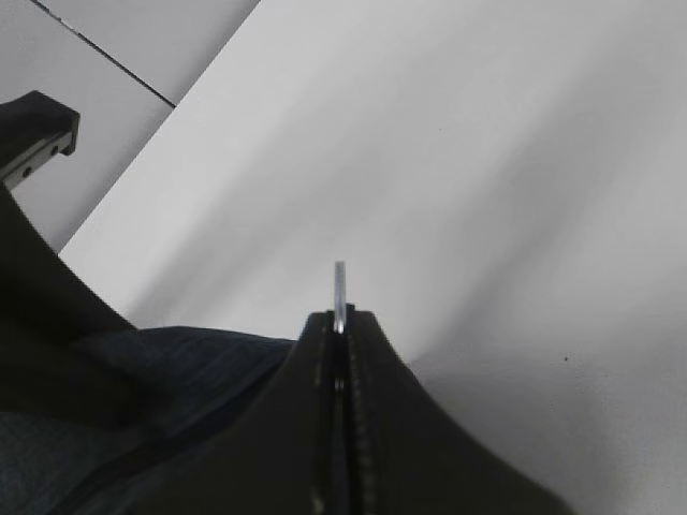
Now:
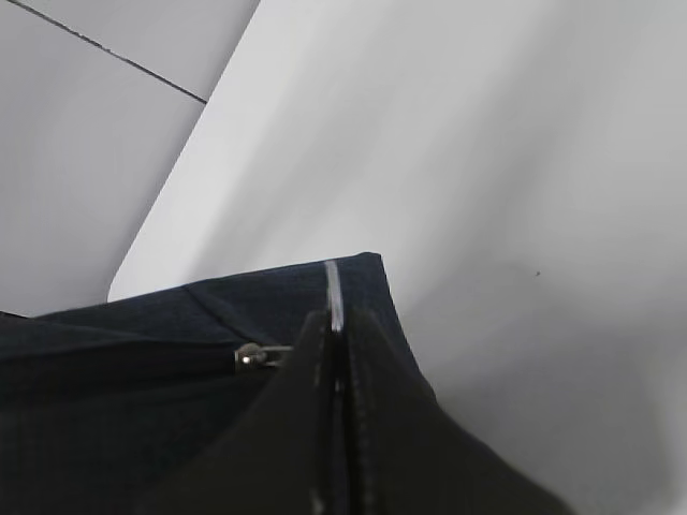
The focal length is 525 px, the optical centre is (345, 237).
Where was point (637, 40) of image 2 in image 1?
out of view
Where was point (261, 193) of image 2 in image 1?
[238, 216]
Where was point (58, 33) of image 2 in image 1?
[23, 4]
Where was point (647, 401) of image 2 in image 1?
out of view
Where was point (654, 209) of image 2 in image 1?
out of view
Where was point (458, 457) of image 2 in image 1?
on the gripper
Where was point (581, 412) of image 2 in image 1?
out of view
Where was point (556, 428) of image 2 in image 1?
out of view
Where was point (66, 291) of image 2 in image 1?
out of view
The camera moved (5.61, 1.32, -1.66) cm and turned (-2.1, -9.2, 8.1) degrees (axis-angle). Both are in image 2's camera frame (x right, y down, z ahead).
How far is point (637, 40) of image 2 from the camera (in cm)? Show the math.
Match in image 1: out of view, so can't triangulate
Estimated depth ≈ 24.4 cm
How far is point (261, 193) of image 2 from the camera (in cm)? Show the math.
Match in image 1: (238, 216)
Lens distortion: small
With the camera's turn undone = (238, 216) rotated by (2.1, 9.2, -8.1) degrees = (320, 206)
Disparity in x = 320 - 261 = 59 px
Pixels from centre = 320 - 345 = -25 px
Depth = (focal length · move right - pixels from centre · move ahead) / disparity = (525 · 5.61 - (-25) · (-1.66)) / 59 = (2945.25 - 41.5) / 59 = 2903.75 / 59 = 49.2 cm
